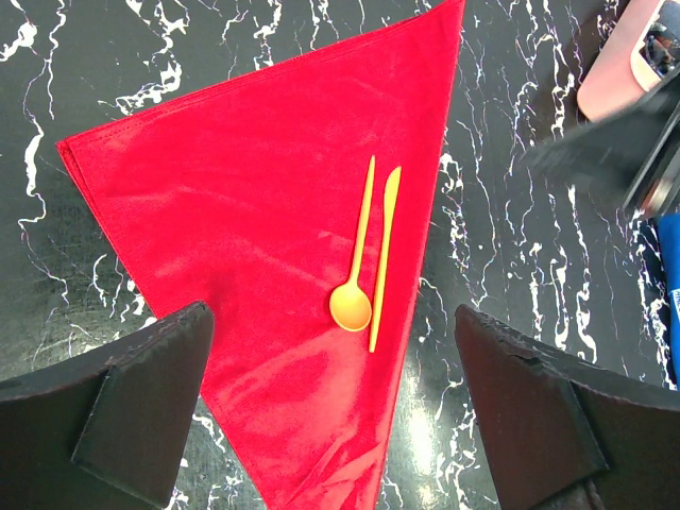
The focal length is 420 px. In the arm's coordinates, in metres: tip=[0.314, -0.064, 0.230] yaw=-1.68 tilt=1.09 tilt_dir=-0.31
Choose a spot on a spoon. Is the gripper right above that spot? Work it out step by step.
Spoon: at (351, 304)
Spot straight below the gripper: (242, 326)
Error right in the picture ≈ 0.095 m
Error up in the picture ≈ 0.022 m
Picture right, in the arm's axes = (cos(yaw), sin(yaw)) = (cos(-1.68), sin(-1.68)) = (-0.109, -0.994)
Picture up, in the arm's axes = (-sin(yaw), cos(yaw)) = (0.994, -0.109)
Move = error right × picture right + error up × picture up = 0.095 × (-0.109, -0.994) + 0.022 × (0.994, -0.109) = (0.012, -0.097) m
Target = tip + move = (0.314, -0.064) + (0.012, -0.097) = (0.326, -0.161) m
Length of the move = √(0.012² + (-0.097)²) = 0.098 m
Lined up (within 0.02 m)? 0.098 ≥ 0.02, so no
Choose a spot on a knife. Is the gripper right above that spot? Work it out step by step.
Knife: at (386, 255)
Spot straight below the gripper: (242, 326)
Error right in the picture ≈ 0.133 m
Error up in the picture ≈ 0.071 m
Picture right, in the arm's axes = (cos(yaw), sin(yaw)) = (cos(-1.68), sin(-1.68)) = (-0.109, -0.994)
Picture up, in the arm's axes = (-sin(yaw), cos(yaw)) = (0.994, -0.109)
Move = error right × picture right + error up × picture up = 0.133 × (-0.109, -0.994) + 0.071 × (0.994, -0.109) = (0.056, -0.140) m
Target = tip + move = (0.314, -0.064) + (0.056, -0.140) = (0.370, -0.204) m
Length of the move = √(0.056² + (-0.140)²) = 0.151 m
Lined up (within 0.02 m)? 0.151 ≥ 0.02, so no
